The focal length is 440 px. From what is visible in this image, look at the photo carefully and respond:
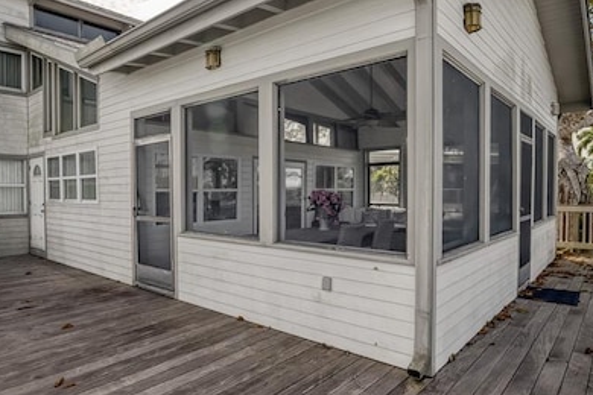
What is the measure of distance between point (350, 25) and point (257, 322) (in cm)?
288

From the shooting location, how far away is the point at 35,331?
3.84m

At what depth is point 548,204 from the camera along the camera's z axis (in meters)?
8.66

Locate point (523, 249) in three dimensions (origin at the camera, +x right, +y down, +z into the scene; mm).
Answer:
(3059, 729, 6644)

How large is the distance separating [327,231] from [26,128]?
742 centimetres

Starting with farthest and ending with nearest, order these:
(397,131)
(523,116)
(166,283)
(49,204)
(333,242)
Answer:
(397,131), (49,204), (523,116), (166,283), (333,242)

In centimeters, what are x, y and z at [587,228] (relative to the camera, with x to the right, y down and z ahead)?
(581, 64, 1004)

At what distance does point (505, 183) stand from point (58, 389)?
516 cm

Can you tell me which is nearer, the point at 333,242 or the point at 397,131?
the point at 333,242

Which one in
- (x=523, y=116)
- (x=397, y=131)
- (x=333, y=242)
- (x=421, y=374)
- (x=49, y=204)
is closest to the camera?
(x=421, y=374)

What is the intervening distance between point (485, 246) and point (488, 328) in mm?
806

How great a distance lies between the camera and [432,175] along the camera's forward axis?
3432mm

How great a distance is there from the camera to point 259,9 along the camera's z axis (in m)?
4.04

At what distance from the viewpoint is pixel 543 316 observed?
17.1ft

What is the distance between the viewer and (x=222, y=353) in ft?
11.7

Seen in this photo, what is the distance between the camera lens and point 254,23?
14.3ft

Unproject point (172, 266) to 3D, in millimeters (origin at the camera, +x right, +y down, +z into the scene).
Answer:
(-1570, 868, 5272)

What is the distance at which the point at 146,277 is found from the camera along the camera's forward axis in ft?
18.7

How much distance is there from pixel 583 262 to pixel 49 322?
30.8 feet

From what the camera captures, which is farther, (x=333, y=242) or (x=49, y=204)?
(x=49, y=204)

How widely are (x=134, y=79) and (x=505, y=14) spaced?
181 inches

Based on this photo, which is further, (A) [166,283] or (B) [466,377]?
(A) [166,283]

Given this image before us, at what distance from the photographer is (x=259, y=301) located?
14.3 ft
